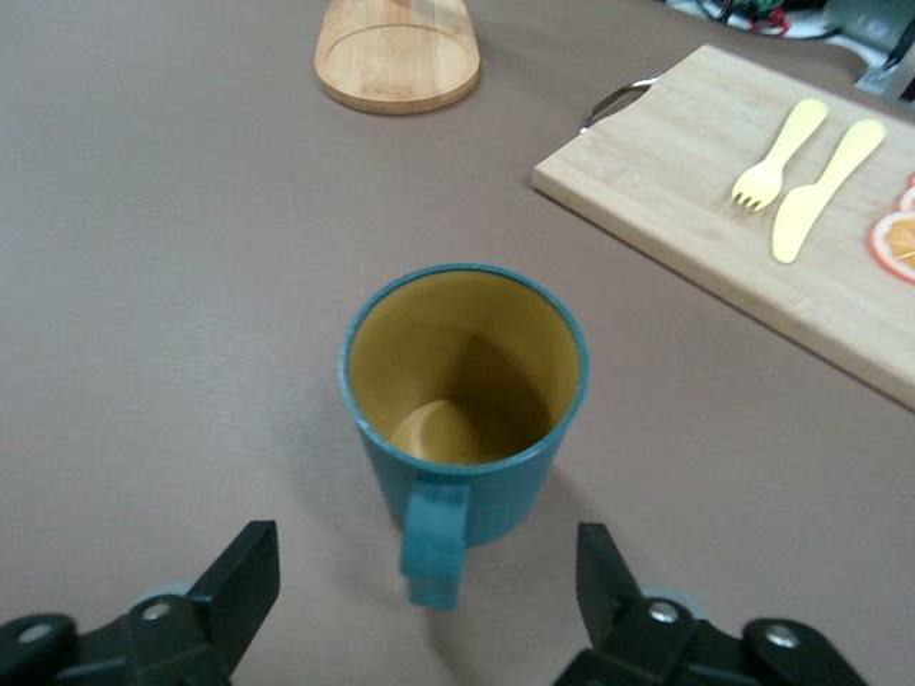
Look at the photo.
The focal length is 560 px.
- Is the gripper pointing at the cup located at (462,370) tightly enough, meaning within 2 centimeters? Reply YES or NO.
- NO.
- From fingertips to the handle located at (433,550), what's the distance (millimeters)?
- It's 4 millimeters.
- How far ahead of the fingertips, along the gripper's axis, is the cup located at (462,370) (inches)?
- Around 4.0 inches forward.
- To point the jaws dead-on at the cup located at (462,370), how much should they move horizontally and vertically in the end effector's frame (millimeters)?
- The gripper should go 10 millimeters right and 43 millimeters up.
